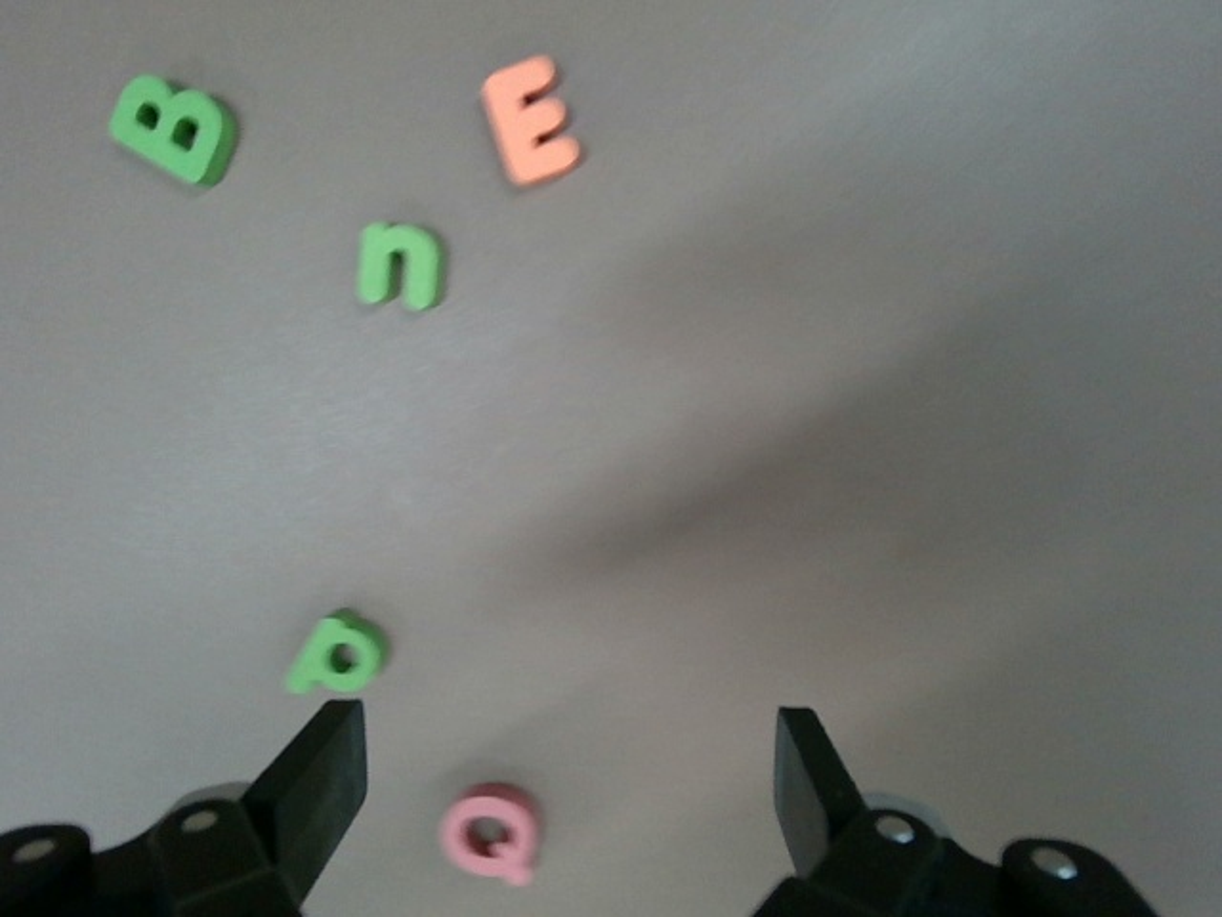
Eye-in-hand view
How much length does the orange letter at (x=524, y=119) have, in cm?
3.3 cm
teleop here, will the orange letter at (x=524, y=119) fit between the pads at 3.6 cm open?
yes
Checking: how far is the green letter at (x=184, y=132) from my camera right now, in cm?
22.4 cm
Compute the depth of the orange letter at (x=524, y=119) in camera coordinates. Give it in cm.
21.7 cm
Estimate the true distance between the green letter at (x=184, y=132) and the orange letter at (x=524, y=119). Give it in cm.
10.5 cm
